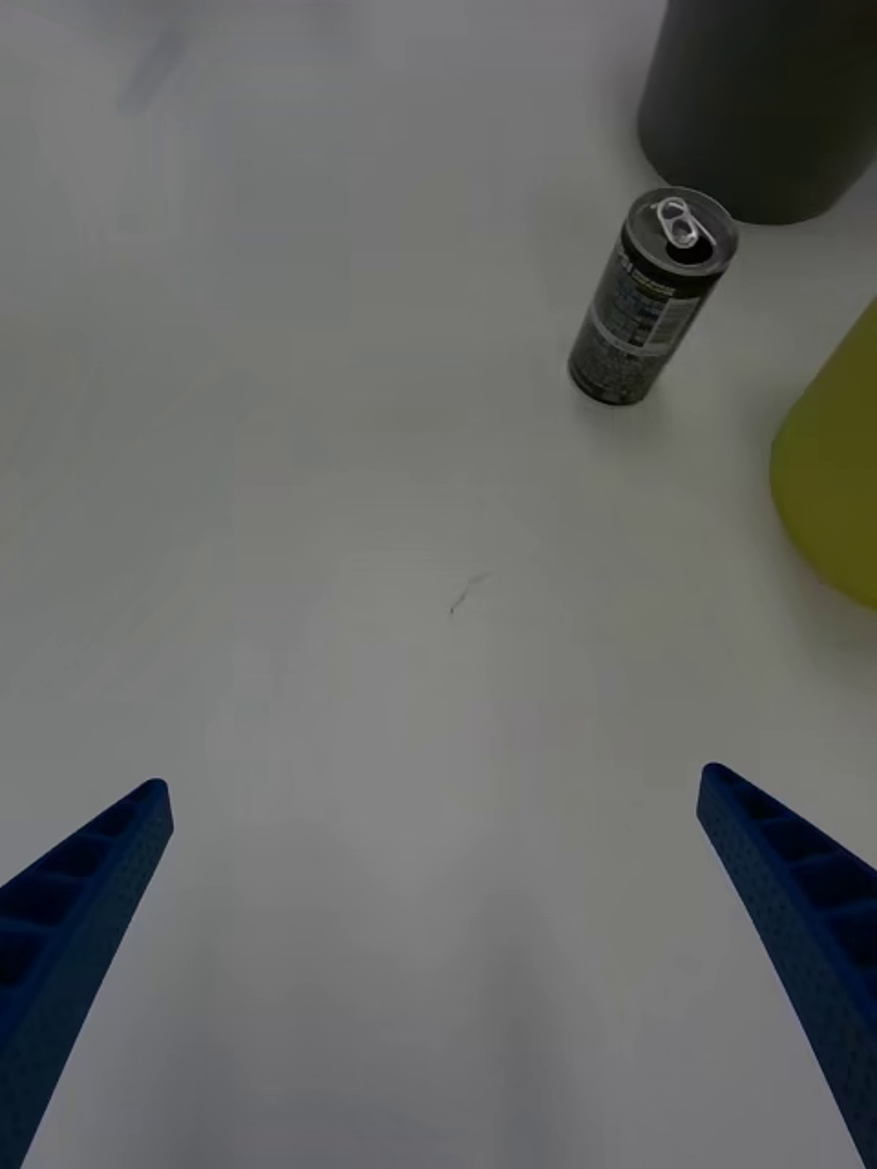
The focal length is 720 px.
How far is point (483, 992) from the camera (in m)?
0.294
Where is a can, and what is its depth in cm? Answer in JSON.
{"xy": [665, 258], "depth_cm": 31.6}
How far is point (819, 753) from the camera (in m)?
0.348
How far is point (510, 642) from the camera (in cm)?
35.0
